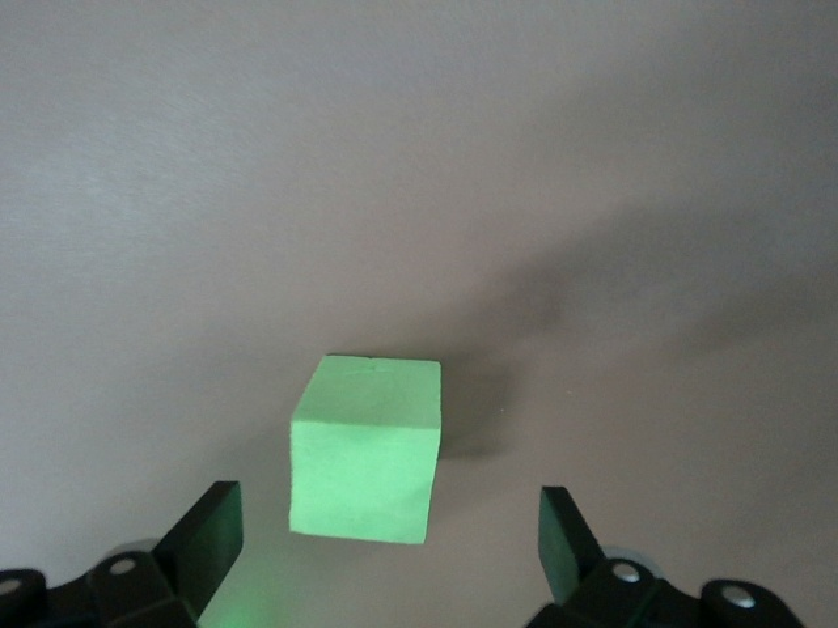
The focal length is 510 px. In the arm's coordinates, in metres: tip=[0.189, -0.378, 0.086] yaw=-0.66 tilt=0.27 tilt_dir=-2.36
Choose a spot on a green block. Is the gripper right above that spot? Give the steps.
Green block: at (368, 415)
Spot straight below the gripper: (399, 451)
Gap right in the picture ≈ -0.012 m
Gap up in the picture ≈ 0.011 m
Picture right, in the arm's axes = (cos(yaw), sin(yaw)) = (cos(-0.66), sin(-0.66)) = (0.790, -0.613)
Picture up, in the arm's axes = (-sin(yaw), cos(yaw)) = (0.613, 0.790)
Move = gap right · picture right + gap up · picture up = -0.012 · (0.790, -0.613) + 0.011 · (0.613, 0.790) = (-0.003, 0.016) m
New position = tip + move = (0.189, -0.378) + (-0.003, 0.016) = (0.186, -0.362) m
Length of the move = √((-0.003)² + 0.016²) = 0.016 m
Lined up (within 0.02 m)? 0.016 < 0.02, so yes
